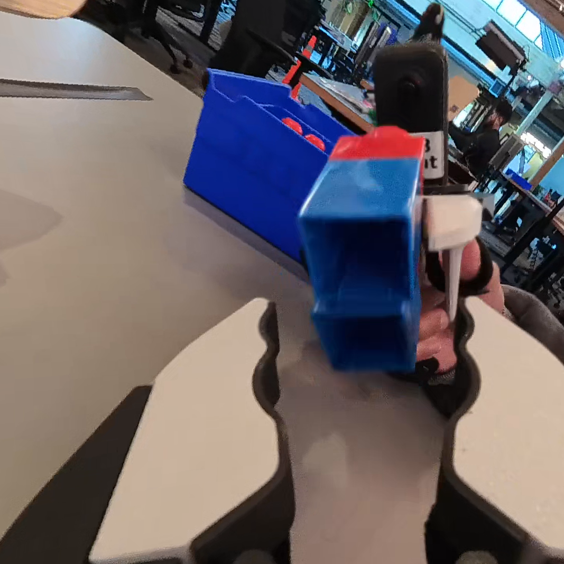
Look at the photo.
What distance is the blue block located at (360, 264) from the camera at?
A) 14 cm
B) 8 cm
A)

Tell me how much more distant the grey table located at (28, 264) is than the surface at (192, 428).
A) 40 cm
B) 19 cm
B)

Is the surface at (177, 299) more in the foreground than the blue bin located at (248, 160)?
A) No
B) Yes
B)

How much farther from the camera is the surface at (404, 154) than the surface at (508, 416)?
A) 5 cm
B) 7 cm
B)

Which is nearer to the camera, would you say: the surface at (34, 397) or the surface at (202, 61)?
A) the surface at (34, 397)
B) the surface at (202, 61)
A)

